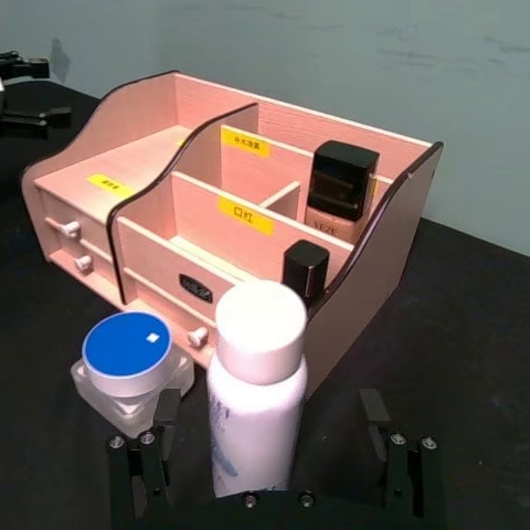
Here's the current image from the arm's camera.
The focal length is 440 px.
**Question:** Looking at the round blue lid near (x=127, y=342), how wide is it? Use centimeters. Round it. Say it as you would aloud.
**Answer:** Five centimetres

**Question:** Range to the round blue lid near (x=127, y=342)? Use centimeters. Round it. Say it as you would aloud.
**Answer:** Twenty-six centimetres

